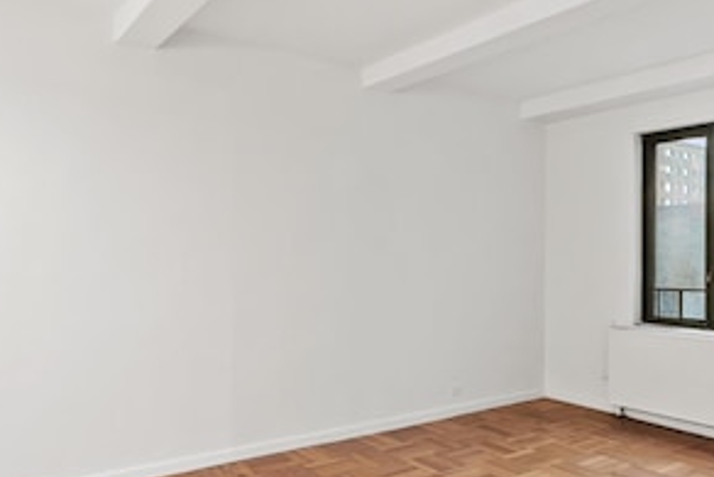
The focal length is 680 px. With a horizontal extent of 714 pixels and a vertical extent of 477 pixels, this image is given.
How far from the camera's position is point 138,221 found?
12.4 feet

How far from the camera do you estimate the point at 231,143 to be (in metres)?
4.15

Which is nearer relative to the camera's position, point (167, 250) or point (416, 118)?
point (167, 250)

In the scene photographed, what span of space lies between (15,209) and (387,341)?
2564 mm

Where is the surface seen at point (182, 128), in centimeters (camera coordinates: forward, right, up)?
(396, -101, 62)

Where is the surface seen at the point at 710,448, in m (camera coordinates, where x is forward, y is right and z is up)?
(4.40, 2.33, -1.40)

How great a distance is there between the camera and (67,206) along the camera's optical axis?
3576 mm

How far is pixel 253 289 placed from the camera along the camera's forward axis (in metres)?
4.22

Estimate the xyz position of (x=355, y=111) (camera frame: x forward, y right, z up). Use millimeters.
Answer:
(4761, -12, 865)

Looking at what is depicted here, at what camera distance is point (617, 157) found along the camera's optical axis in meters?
5.43

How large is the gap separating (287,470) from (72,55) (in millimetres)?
2580

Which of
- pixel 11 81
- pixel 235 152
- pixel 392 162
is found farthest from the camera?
pixel 392 162

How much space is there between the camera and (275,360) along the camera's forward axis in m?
4.30

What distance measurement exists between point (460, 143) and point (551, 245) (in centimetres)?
131

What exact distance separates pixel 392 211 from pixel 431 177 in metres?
0.47

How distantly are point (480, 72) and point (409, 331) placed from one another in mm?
1902

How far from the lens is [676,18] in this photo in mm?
3736

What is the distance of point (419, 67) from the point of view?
4.28 meters

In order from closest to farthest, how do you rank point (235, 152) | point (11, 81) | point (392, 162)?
point (11, 81)
point (235, 152)
point (392, 162)

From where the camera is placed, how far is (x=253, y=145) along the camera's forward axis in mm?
4251

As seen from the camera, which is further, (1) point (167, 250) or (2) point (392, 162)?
(2) point (392, 162)

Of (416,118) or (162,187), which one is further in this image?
(416,118)

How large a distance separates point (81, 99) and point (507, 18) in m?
2.27
